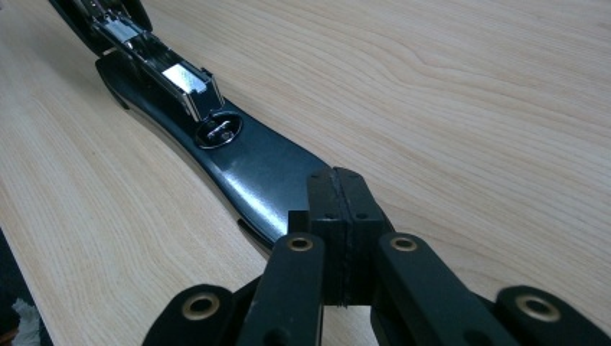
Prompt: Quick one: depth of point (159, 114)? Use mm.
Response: I'd estimate 185 mm.

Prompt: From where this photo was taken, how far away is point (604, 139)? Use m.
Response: It's 0.162 m away.

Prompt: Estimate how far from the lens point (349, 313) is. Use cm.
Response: The depth is 12.3 cm.

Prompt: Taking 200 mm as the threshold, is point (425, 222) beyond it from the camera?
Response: no

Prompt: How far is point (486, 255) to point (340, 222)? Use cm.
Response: Roughly 9.3 cm in a straight line.

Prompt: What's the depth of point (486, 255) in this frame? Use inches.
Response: Roughly 5.2 in.

